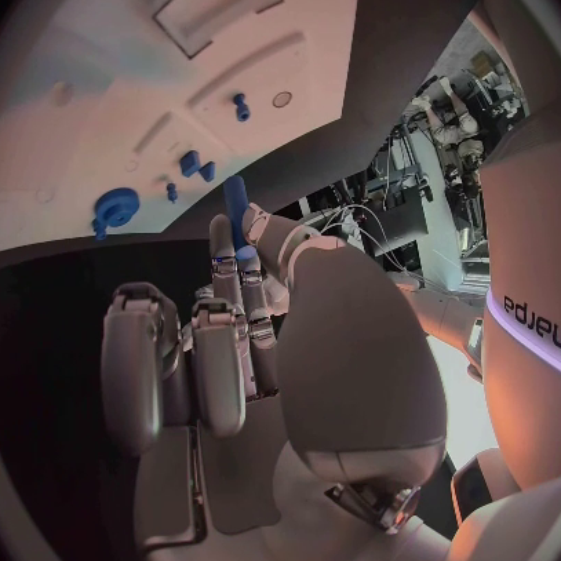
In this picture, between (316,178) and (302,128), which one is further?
(316,178)

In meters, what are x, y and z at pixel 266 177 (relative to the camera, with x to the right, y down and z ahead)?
(-0.031, -0.181, 0.382)

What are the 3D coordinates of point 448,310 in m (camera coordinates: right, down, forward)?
(0.392, 0.055, 0.320)

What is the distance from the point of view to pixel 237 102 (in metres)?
0.14

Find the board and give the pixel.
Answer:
(90, 80)

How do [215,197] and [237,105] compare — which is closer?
[237,105]

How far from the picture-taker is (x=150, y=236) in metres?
0.35

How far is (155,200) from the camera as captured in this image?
0.24 metres

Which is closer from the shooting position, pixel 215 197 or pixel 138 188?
pixel 138 188

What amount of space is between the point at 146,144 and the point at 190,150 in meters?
0.05

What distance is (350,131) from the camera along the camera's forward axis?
31.1 centimetres

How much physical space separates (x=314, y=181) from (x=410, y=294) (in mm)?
385

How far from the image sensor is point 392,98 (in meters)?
0.22

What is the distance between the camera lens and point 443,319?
0.33m

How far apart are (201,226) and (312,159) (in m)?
0.32

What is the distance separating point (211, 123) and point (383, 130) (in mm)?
382

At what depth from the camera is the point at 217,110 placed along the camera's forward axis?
14.9 cm

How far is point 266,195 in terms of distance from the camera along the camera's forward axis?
0.49 meters
